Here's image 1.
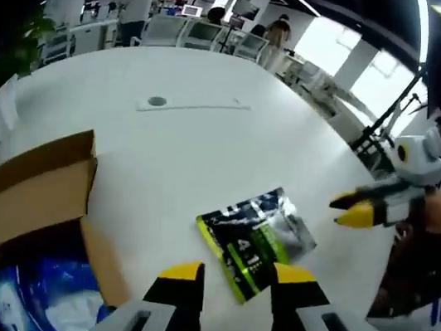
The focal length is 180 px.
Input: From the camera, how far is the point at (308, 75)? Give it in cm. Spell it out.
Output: Three hundred seventy-five centimetres
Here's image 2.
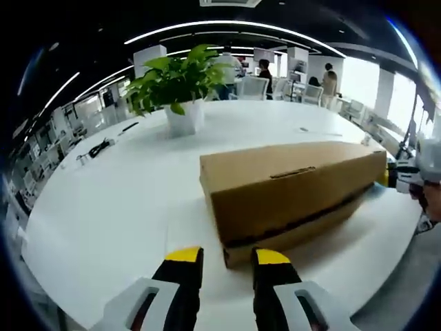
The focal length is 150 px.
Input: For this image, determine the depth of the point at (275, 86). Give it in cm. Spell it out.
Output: Two hundred fourteen centimetres
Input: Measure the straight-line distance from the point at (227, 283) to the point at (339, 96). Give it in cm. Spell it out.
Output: Five hundred fifty-six centimetres
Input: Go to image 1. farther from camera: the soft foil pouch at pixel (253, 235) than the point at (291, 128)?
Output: No
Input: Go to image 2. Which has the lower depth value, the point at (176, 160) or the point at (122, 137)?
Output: The point at (176, 160)
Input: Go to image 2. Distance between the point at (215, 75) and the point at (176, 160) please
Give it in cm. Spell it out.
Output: Thirty-three centimetres
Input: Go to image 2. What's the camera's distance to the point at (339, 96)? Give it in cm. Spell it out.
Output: Three hundred thirteen centimetres
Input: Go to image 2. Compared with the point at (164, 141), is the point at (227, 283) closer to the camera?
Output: Yes
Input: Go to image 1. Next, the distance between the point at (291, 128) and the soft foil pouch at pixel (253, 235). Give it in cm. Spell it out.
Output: Thirty-six centimetres
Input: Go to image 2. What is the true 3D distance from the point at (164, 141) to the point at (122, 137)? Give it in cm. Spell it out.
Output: Thirty-four centimetres
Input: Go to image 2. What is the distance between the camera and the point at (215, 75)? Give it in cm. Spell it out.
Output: Forty-two centimetres
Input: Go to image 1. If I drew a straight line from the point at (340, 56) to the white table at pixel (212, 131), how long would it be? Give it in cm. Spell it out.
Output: Five hundred twenty-three centimetres
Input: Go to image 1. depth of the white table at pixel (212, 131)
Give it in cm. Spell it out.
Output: Thirty-four centimetres
